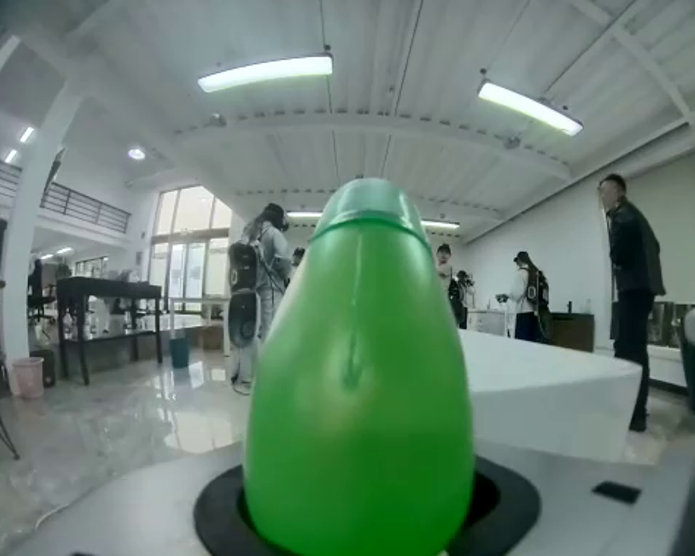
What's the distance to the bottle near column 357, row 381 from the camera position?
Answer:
roughly 5 cm
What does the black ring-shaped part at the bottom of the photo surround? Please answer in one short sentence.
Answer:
It surrounds the base of the large, tapering object in the foreground.
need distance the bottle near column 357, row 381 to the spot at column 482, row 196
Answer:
roughly 455 cm
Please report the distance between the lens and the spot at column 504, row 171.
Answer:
roughly 276 cm
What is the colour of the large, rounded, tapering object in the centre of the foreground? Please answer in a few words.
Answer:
Bright green
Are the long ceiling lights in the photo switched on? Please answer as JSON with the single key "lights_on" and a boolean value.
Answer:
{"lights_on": true}
